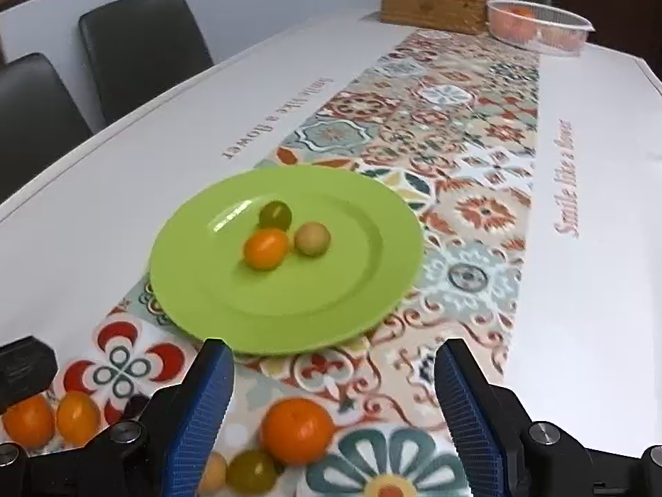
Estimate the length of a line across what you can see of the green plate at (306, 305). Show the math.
Real size ≈ 21.4 cm
Edges: (150, 260), (421, 260)
Size in pixels = 421 − 150 = 271 px
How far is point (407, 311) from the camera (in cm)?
31.2
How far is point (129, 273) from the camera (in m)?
0.352
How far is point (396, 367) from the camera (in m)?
0.274
